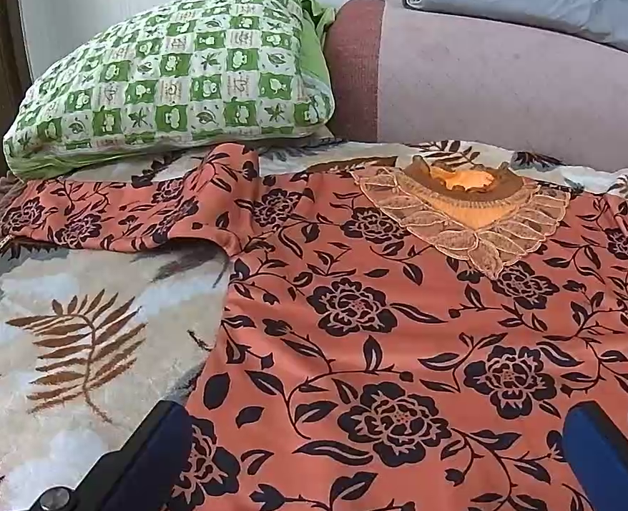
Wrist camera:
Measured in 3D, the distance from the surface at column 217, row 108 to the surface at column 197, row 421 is 44 cm.
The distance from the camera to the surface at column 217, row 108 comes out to 58 cm.
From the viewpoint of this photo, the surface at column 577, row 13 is 64 cm away.
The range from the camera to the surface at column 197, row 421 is 29 cm.
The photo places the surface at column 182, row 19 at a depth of 60 cm.
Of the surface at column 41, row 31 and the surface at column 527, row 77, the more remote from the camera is the surface at column 41, row 31.
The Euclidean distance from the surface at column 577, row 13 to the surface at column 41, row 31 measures 134 cm.
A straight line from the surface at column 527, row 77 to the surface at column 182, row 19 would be 58 cm long.
